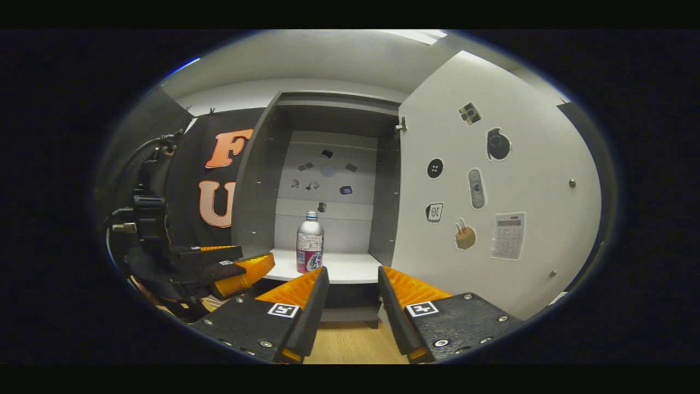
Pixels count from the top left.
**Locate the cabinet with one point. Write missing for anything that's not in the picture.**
(x=257, y=186)

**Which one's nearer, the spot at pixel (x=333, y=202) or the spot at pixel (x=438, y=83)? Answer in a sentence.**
The spot at pixel (x=438, y=83) is closer.

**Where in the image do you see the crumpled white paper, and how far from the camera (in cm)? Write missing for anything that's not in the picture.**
missing

